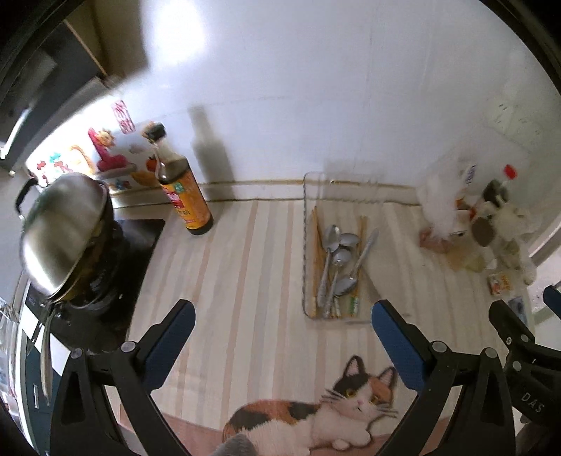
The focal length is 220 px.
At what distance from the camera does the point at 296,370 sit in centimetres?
27.8

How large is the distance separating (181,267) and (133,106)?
1.097 feet

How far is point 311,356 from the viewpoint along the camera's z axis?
0.947 feet

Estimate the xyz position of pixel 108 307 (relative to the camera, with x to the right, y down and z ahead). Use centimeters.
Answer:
(-37.1, 14.5, 32.7)

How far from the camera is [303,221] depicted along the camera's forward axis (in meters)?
0.429

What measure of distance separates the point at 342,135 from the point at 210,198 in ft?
1.036

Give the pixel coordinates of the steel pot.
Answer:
[60, 232]

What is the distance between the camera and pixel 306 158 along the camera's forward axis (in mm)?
386

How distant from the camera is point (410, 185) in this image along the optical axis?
1.338ft

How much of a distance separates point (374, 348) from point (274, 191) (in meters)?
0.358

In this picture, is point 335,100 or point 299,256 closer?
point 335,100

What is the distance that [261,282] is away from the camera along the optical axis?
0.362 m

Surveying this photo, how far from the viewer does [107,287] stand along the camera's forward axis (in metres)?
0.323

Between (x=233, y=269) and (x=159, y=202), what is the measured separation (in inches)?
11.37

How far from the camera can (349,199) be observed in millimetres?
448

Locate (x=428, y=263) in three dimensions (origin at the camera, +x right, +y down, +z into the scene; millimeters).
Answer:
(290, 50, 357)

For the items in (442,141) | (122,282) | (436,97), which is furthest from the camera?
(122,282)
